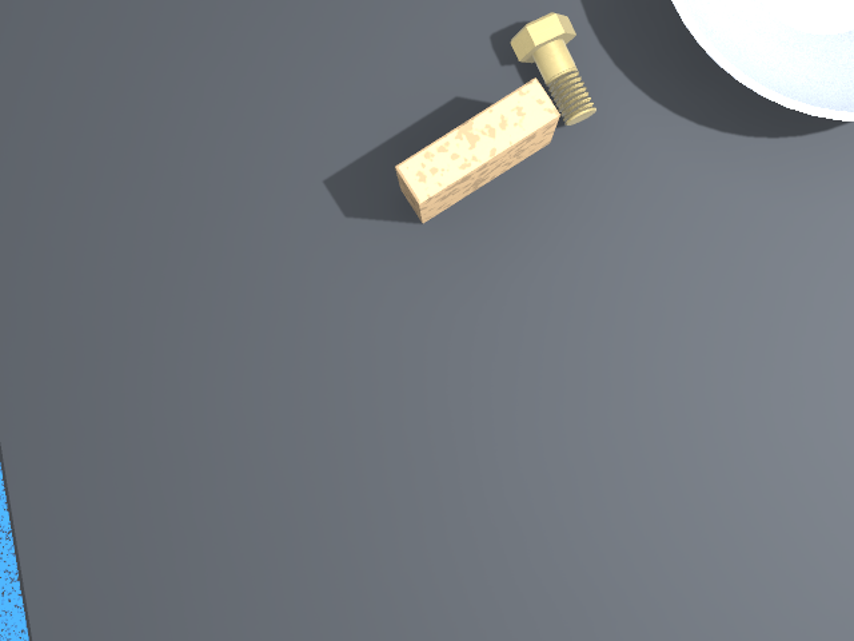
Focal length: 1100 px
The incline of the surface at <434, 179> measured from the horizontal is 0°.
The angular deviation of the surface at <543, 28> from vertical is 89°.
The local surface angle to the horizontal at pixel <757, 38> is 41°.
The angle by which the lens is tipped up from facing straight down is 4°.
